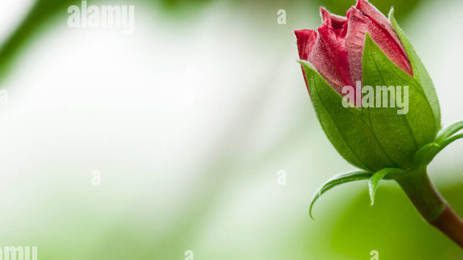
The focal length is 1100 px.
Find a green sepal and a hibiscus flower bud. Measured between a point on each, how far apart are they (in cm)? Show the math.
Green sepal: pixel (388, 118), depth ≈ 21.0 cm
Hibiscus flower bud: pixel (369, 88), depth ≈ 20.9 cm
Gap across the image ≈ 0.7 cm
Depth gap = 21.0 − 20.9 = 0.1 cm
Straight-line distance = √(gap across the image² + depth gap²) = √(0.7² + 0.1²) = 0.7 cm
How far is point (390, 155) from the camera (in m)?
0.215
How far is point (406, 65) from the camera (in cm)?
21.4
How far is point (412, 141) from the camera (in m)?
0.216
